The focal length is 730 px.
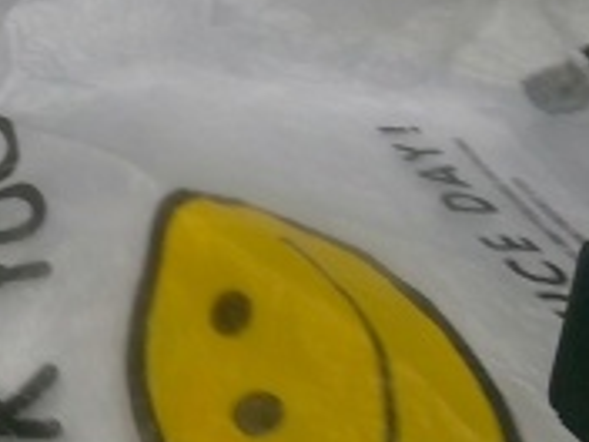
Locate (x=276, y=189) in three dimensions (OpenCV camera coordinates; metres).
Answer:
(-0.007, -0.010, 0.246)

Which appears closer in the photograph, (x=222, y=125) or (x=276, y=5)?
(x=222, y=125)

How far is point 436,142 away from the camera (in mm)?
270

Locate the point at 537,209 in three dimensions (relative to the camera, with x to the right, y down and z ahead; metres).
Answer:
(0.073, -0.003, 0.248)

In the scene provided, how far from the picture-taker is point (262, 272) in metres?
0.207

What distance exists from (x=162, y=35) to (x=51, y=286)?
0.481 ft

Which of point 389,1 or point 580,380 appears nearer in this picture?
point 580,380

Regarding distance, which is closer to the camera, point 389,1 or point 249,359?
point 249,359

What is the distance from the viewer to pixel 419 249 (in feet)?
0.755

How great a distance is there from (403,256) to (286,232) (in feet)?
0.115

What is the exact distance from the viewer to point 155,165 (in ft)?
0.817

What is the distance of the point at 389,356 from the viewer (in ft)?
0.626

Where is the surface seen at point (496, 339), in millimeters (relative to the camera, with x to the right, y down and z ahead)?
(52, 32, 206)

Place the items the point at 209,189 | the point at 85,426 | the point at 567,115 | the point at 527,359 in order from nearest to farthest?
the point at 85,426 → the point at 527,359 → the point at 209,189 → the point at 567,115

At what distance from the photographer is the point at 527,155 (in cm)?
26.7

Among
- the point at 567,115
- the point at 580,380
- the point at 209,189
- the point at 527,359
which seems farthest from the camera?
the point at 567,115

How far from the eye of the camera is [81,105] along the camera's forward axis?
0.271 metres

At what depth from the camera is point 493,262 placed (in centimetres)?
22.8

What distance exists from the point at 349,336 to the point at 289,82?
0.130 m

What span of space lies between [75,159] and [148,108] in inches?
1.53

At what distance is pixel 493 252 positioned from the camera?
0.232 m

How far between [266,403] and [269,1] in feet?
0.625

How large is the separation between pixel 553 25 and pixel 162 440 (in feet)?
0.702
